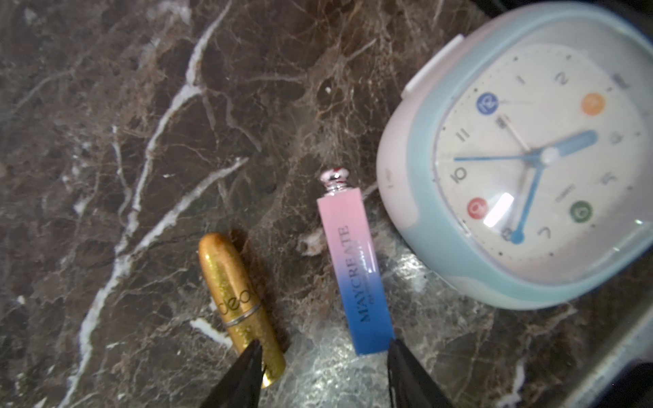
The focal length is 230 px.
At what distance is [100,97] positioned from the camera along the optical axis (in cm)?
12.9

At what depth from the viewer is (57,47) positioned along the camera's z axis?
0.427ft

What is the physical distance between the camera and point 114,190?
130mm

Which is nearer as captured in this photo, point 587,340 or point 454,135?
point 454,135

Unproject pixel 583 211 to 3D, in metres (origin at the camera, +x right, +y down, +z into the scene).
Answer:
(0.097, 0.002, 0.085)

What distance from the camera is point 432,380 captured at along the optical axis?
68 mm

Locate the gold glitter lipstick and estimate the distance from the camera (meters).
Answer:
[237,300], 0.108 meters

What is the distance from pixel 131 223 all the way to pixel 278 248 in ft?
0.283

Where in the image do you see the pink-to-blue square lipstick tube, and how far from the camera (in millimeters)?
[354,276], 101 millimeters

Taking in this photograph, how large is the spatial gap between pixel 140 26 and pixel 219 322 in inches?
6.27

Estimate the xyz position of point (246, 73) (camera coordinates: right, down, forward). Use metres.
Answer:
(-0.041, -0.066, 0.122)

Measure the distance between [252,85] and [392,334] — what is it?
0.438ft

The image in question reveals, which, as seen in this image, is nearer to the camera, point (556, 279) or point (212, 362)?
point (556, 279)

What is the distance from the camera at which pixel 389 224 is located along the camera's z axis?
0.119 meters

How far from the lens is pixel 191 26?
12.4 cm

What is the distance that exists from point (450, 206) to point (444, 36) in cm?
8.8

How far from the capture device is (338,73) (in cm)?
11.9

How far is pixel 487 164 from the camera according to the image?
0.086m
